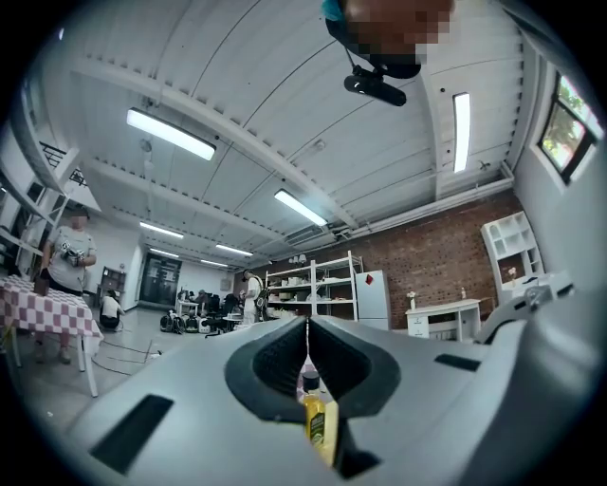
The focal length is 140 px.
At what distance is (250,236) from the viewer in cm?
421.6

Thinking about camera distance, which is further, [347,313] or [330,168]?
[347,313]

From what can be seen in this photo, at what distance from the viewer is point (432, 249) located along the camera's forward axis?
233.7cm

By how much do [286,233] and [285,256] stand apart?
128.9 cm

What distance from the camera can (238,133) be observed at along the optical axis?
4.281 feet

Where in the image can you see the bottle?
(320, 426)

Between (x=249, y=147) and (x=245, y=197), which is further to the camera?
(x=245, y=197)

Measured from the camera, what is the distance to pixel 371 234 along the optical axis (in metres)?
3.347

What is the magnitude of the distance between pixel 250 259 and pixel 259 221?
2540mm

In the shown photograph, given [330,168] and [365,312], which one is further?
[365,312]

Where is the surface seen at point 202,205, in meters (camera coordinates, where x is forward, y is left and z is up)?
(2.602, 2.213, 0.847)

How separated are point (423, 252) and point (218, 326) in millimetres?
4771

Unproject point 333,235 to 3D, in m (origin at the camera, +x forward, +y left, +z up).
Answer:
(3.622, -0.696, 0.238)

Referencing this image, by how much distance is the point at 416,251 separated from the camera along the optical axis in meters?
2.559

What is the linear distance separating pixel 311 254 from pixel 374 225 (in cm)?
216.4

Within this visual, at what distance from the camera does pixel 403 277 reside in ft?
8.645

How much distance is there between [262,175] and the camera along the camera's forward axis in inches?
83.56

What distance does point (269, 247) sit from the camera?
4.740 m
